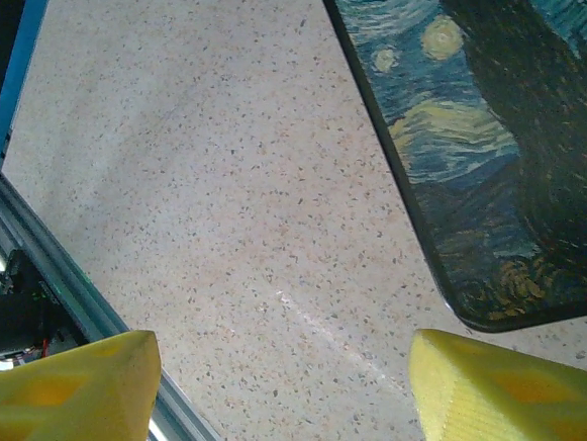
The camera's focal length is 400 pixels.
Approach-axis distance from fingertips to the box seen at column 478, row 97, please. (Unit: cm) Still 6.6 cm.
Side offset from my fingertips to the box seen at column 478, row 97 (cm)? 6.6 cm to the right to line up with the box seen at column 478, row 97.
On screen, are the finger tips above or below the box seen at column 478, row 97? The finger tips appear below the box seen at column 478, row 97 in the camera image.
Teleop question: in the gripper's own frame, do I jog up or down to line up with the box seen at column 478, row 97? To aim directly at the box seen at column 478, row 97, the end effector must shift, in its own frame, up.
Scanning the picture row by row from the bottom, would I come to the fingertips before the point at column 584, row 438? No.
